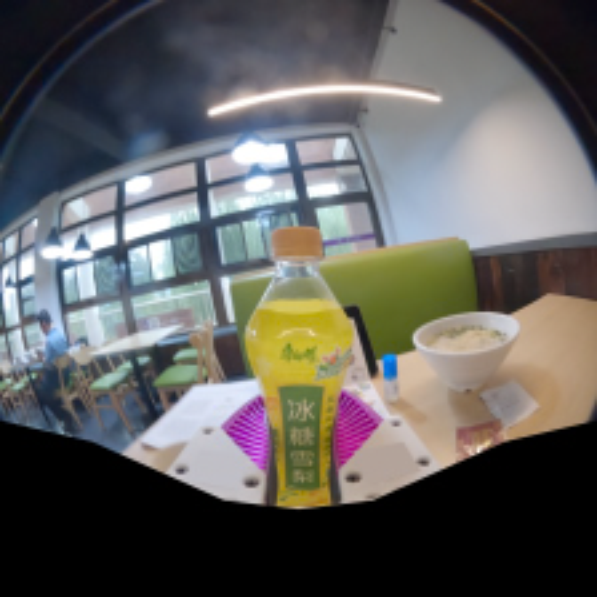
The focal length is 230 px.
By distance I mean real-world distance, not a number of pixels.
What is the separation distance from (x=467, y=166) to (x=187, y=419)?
1.882 meters

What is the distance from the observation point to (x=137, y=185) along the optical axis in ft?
8.245

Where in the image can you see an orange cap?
(297,243)

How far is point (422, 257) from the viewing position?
106.1cm

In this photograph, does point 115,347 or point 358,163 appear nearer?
point 115,347

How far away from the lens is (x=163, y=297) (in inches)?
108.98

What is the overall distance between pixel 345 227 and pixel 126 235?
312.1 cm

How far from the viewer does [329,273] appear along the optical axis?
3.586 feet

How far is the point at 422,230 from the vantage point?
6.529 feet

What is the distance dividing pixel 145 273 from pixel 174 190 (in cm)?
122.1

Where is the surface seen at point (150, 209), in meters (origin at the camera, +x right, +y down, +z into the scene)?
(-2.118, -1.248, 2.621)

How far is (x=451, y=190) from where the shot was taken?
1.342 metres

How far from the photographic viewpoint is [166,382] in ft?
5.051

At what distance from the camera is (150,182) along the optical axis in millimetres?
2562

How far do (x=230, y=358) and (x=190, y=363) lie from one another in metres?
0.626

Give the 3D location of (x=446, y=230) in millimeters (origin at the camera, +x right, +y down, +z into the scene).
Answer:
(1206, -550, 1583)

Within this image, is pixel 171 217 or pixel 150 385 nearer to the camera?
pixel 150 385

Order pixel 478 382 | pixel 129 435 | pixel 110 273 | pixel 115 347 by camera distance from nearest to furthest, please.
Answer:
pixel 478 382, pixel 129 435, pixel 115 347, pixel 110 273
